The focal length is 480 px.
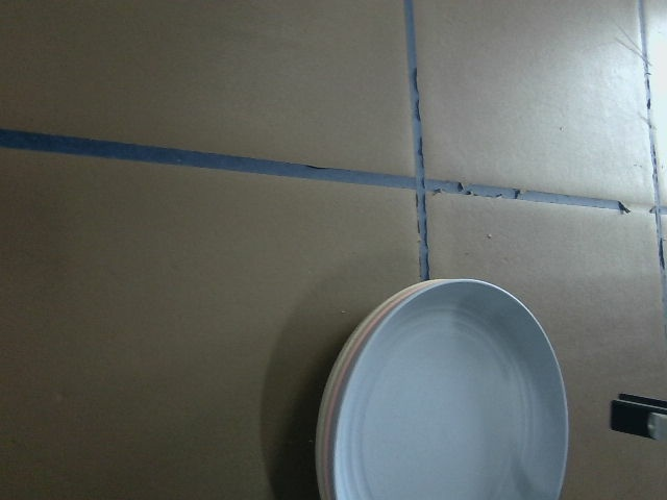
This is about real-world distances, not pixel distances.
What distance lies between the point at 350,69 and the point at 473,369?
0.849ft

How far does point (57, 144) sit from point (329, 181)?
0.571 feet

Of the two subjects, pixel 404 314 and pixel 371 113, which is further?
pixel 371 113

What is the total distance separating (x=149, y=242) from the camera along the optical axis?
28.8 cm

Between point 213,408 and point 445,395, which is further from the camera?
point 445,395

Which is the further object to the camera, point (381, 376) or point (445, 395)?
point (445, 395)

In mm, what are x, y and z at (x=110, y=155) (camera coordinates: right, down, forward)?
(-129, -56, 280)

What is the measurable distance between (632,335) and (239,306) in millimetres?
470

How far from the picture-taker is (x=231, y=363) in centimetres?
30.8

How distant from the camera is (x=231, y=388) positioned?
30.7cm

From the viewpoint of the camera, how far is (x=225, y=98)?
0.319 metres

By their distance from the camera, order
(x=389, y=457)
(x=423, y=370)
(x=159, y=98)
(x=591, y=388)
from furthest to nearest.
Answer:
(x=591, y=388) > (x=423, y=370) > (x=389, y=457) > (x=159, y=98)

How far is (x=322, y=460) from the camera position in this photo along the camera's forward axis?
297 mm

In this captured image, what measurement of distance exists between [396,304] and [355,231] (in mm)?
70

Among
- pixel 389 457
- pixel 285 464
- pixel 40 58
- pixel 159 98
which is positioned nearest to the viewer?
pixel 40 58

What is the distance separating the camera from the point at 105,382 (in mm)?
270

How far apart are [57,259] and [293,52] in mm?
209

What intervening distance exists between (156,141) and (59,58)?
66 millimetres

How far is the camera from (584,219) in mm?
520

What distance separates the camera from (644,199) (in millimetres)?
589

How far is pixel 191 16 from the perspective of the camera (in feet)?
1.022

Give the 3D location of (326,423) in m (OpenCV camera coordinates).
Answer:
(-0.004, 0.105, 0.299)

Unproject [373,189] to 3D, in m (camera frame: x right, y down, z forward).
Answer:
(0.031, -0.050, 0.377)
